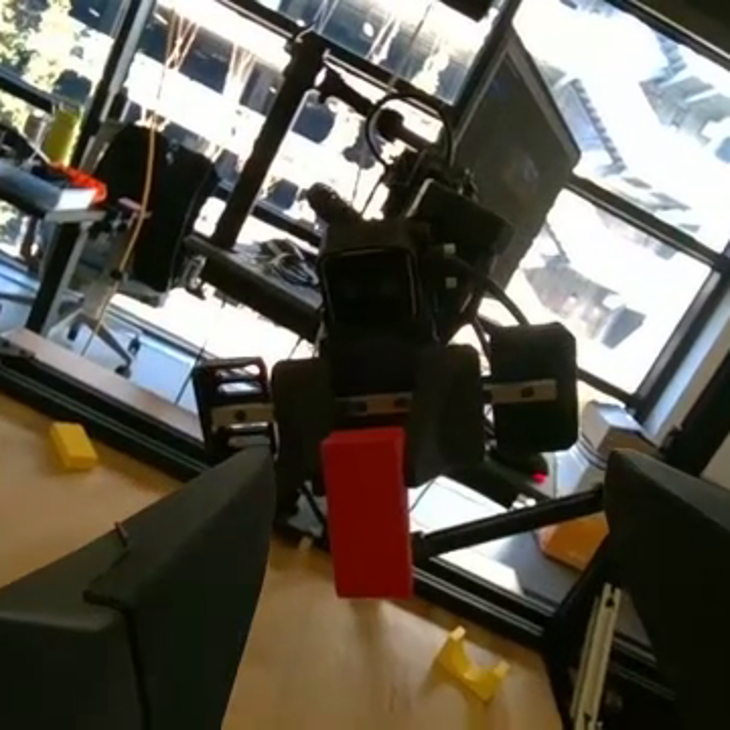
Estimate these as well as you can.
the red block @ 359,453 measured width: 3.5cm.
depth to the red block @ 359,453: 28.8cm.
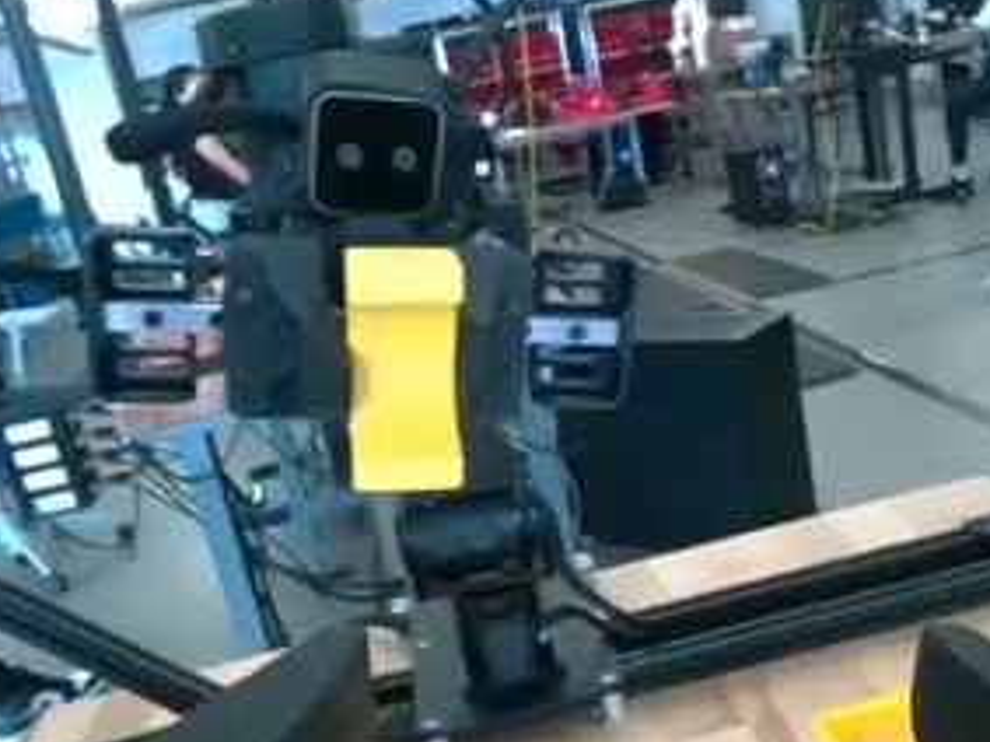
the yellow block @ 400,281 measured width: 2.8cm.
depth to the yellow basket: 53.1cm.
